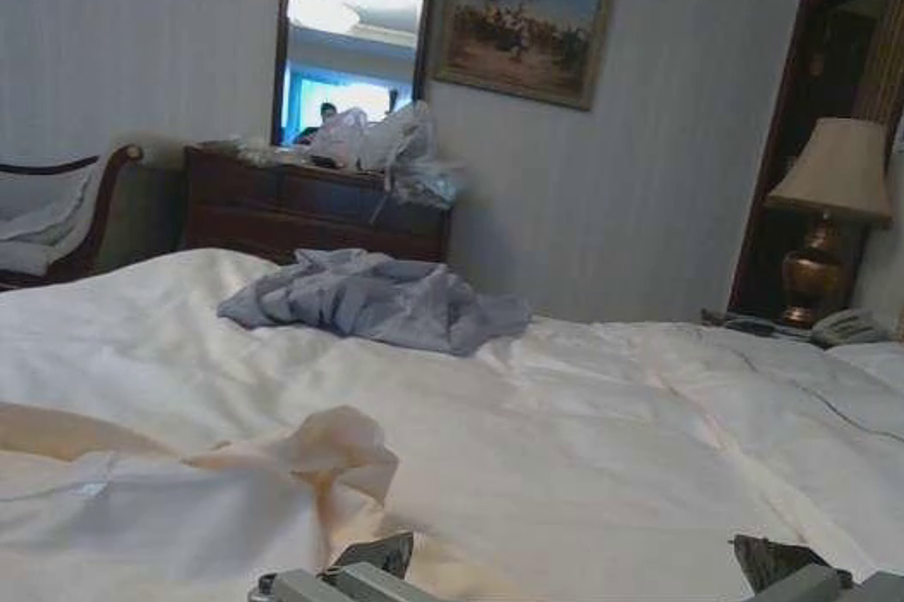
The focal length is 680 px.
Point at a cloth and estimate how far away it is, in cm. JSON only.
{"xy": [379, 297], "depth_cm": 114.8}
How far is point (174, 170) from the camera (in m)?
2.920
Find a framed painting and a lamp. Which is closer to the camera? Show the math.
Framed painting: at (520, 35), depth: about 332.3 cm
Lamp: at (836, 180), depth: about 224.3 cm
Compare the depths: 224.3 < 332.3
Answer: lamp
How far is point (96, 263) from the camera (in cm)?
276.5
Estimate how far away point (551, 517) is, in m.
0.586
